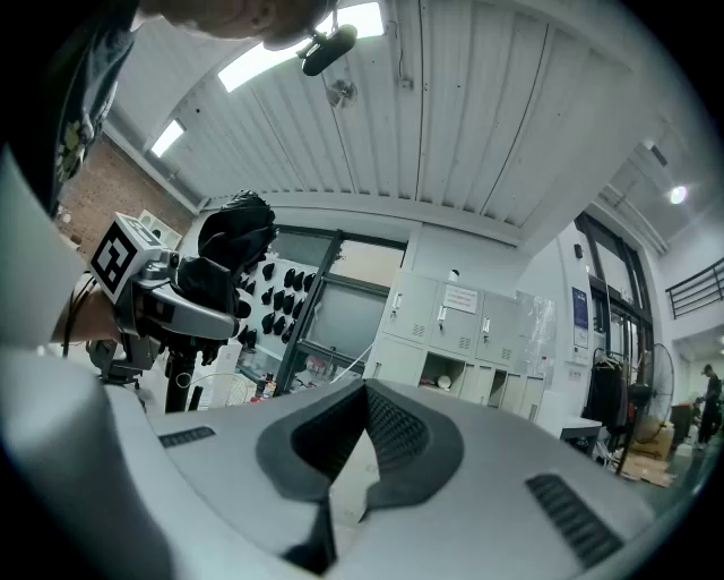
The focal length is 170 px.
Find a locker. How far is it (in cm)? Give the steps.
Location: (413, 295)
Endpoints: (403, 338), (417, 278)
Apparent size = sqrt((417 - 403)^2 + (338 - 278)^2) = 62 px
Real size ≈ 39.2 cm
Depth = focal length * real size / apparent size = 170 * 39.2 / 62 = 107.5 cm
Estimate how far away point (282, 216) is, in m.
2.304
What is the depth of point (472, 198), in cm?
146.6
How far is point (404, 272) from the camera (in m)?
1.122
